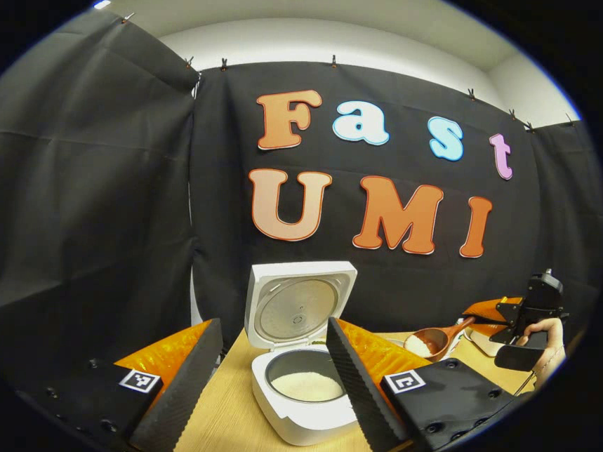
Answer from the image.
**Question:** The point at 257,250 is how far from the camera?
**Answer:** Approx. 85 cm

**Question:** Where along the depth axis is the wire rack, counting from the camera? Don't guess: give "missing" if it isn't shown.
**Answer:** missing

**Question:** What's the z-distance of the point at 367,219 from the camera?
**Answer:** Approx. 80 cm

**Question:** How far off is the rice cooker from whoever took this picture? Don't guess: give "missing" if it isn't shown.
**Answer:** Approx. 39 cm

